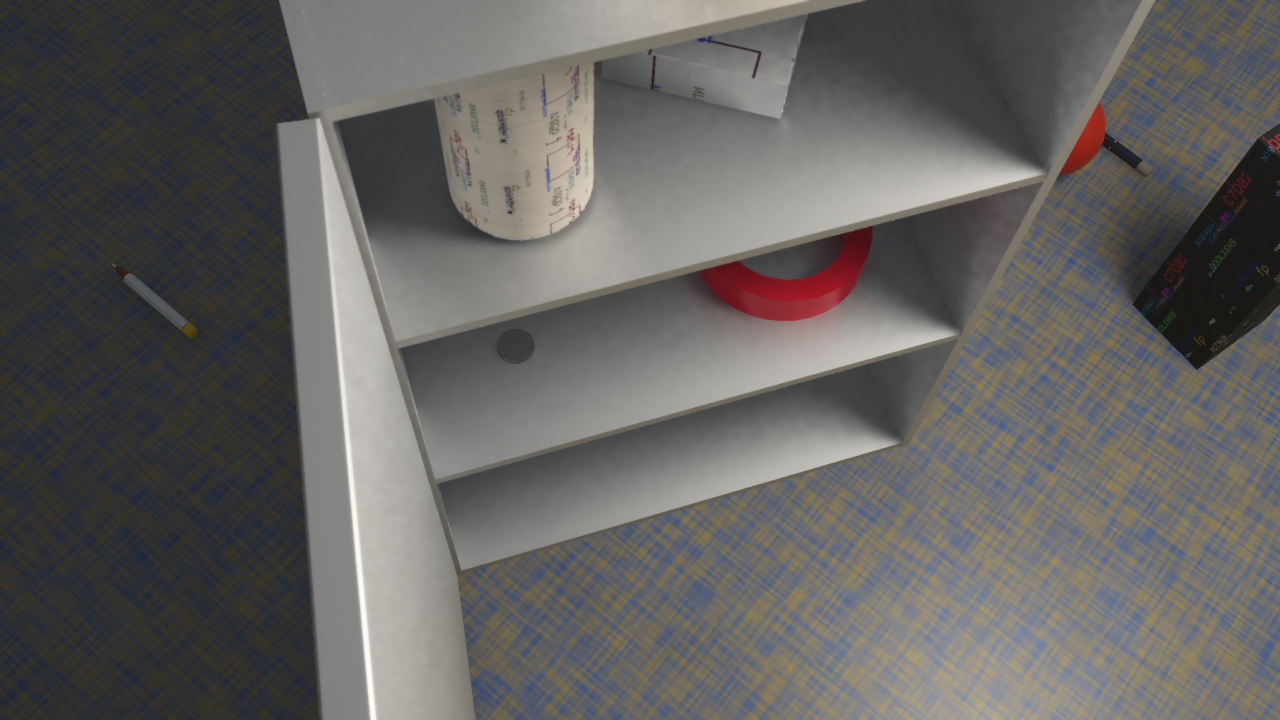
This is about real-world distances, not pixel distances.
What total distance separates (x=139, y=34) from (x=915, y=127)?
27.54 inches

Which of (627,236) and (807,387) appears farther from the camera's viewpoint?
(807,387)

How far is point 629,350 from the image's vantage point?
742mm

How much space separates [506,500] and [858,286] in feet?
0.911

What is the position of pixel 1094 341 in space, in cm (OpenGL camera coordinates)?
(33.2, 1.4, -94.7)

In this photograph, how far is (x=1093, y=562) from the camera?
0.870 meters

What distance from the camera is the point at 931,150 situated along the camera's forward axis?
2.019 feet

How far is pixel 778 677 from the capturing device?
82.8cm

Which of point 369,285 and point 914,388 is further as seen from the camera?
point 914,388

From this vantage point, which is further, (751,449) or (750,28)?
(751,449)

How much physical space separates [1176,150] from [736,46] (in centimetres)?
56.8

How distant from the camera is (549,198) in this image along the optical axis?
1.826 feet

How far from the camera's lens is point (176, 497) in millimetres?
869

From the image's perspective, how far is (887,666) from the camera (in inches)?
32.82

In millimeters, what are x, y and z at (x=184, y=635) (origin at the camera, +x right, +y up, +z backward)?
(-290, -176, -827)

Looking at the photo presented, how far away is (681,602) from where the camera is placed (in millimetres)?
848

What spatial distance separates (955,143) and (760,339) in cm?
17.9
